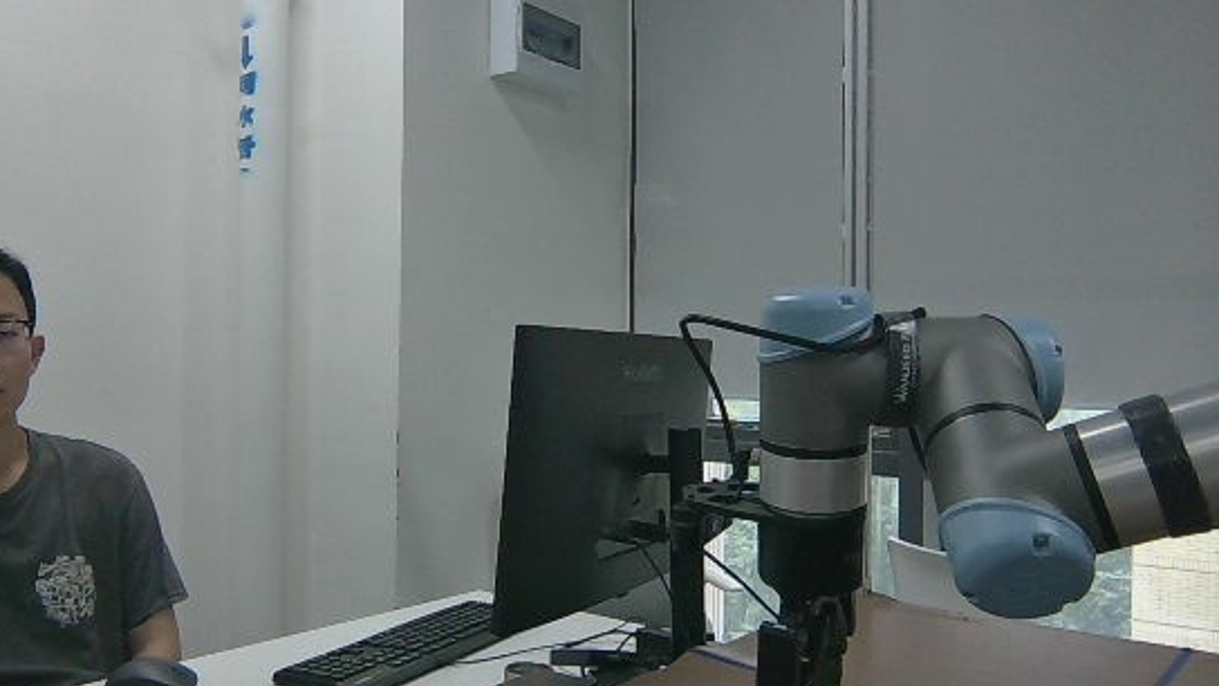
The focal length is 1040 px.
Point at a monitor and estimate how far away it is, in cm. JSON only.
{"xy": [610, 404], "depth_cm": 120.4}
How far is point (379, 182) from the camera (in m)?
2.486
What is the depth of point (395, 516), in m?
2.433
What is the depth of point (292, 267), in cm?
265.8
